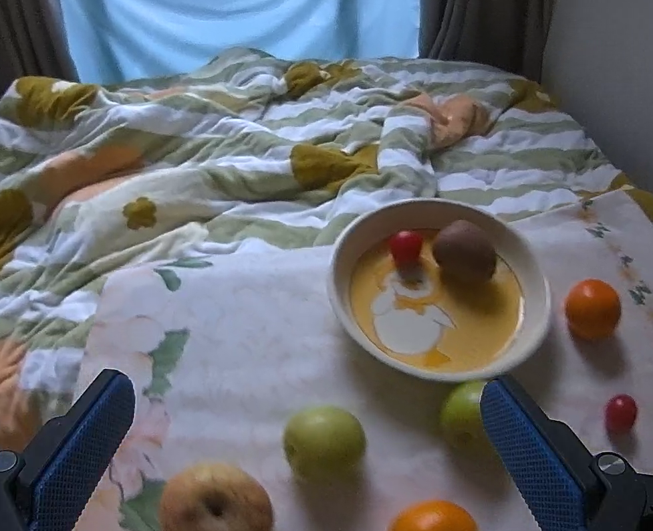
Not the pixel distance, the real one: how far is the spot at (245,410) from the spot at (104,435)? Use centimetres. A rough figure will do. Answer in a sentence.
The spot at (245,410) and the spot at (104,435) are 22 cm apart.

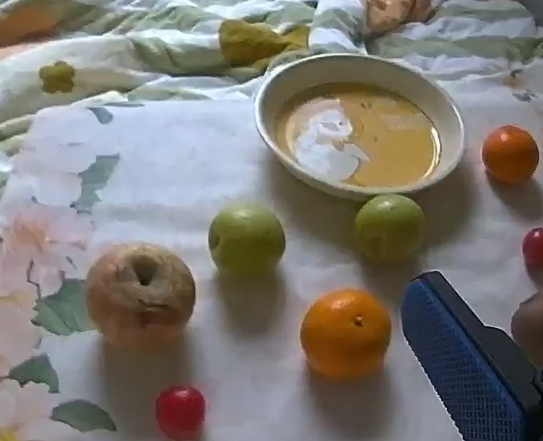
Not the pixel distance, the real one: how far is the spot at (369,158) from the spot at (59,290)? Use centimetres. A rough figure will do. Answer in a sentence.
The spot at (369,158) and the spot at (59,290) are 29 cm apart.

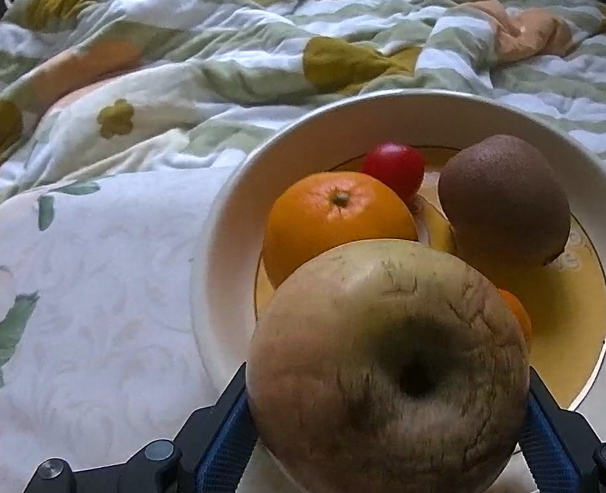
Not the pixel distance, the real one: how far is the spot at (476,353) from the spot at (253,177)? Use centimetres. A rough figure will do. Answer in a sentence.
The spot at (476,353) and the spot at (253,177) are 13 cm apart.

